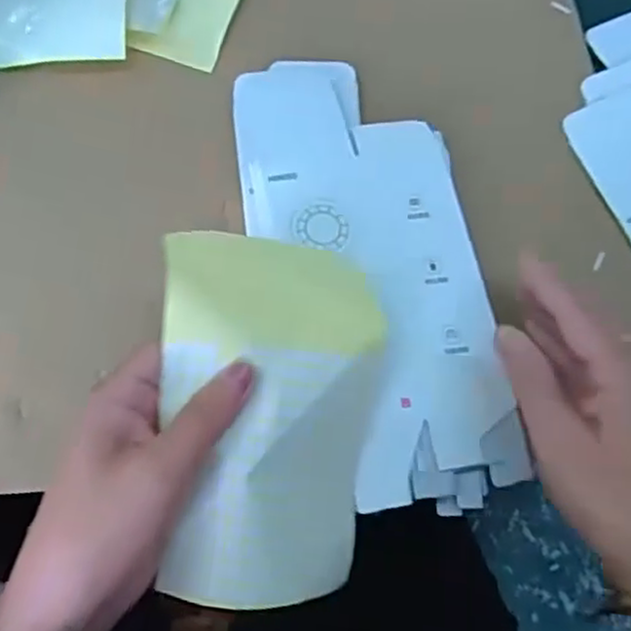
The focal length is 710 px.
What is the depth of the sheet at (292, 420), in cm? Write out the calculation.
Opposite edges: (276, 239), (264, 609)
Physical size ≈ 18.4 cm
Apparent size = sqrt((276 - 264)^2 + (609 - 239)^2) = 370 px
Distance = focal length * physical size / apparent size = 710 * 18.4 / 370 = 35.3 cm
